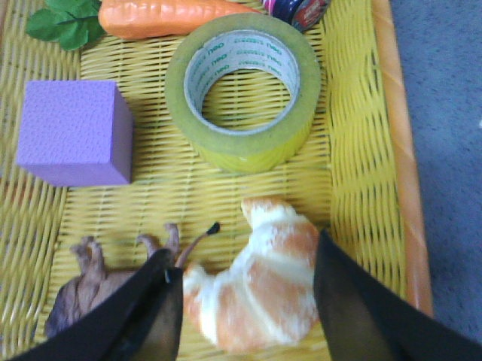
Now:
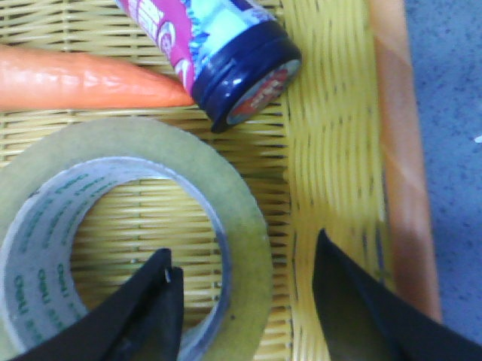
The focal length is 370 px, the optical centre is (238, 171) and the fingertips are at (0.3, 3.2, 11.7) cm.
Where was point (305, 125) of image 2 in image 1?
[334, 30]
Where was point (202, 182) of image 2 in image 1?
[283, 38]
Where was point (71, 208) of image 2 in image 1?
[207, 76]
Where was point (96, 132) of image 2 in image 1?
[230, 19]
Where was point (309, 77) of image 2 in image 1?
[336, 4]
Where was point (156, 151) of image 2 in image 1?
[260, 26]
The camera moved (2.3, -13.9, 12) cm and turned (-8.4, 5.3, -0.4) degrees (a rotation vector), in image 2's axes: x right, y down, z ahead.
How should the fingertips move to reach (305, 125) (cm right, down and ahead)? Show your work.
Same point in image 1: (334, 30)
Lens distortion: small
Corrected for the turn = (334, 30) rotated by (8.4, -5.3, 0.4) degrees = (305, -32)
Parallax in y = -32 − 125 = -157 px
Pixels from centre = -32 − 171 = -203 px
Depth = (focal length × move down − pixels from centre × move ahead) / parallax = (370 × (-13.9) − (-203) × 12) / (-157) = (-5143 − (-2436)) / (-157) = -2707 / (-157) = 17.2 cm
Right of the camera = (x − centre x) × depth / focal length = (305 − 238) × 17.2 / 370 = 3.1 cm
Down from the camera = (y − centre y) × depth / focal length = (125 − 171) × 17.2 / 370 = -2.1 cm
Offset = (right, down, depth) − fingertips = (3.1, -2.1, 17.2) − (0.3, 3.2, 11.7) = (2.8, -5.3, 5.5) cm
Between the fingers? no
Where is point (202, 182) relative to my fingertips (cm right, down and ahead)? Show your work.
Same point in image 1: (283, 38)
Lens distortion: small
Corrected for the turn = (283, 38) rotated by (8.4, -5.3, 0.4) degrees = (252, -26)
Parallax in y = -26 − 182 = -208 px
Pixels from centre = -26 − 171 = -197 px
Depth = (focal length × move down − pixels from centre × move ahead) / parallax = (370 × (-13.9) − (-197) × 12) / (-208) = (-5143 − (-2364)) / (-208) = -2779 / (-208) = 13.4 cm
Right of the camera = (x − centre x) × depth / focal length = (202 − 238) × 13.4 / 370 = -1.3 cm
Down from the camera = (y − centre y) × depth / focal length = (182 − 171) × 13.4 / 370 = 0.4 cm
Offset = (right, down, depth) − fingertips = (-1.3, 0.4, 13.4) − (0.3, 3.2, 11.7) = (-1.6, -2.8, 1.7) cm
Between the fingers? no
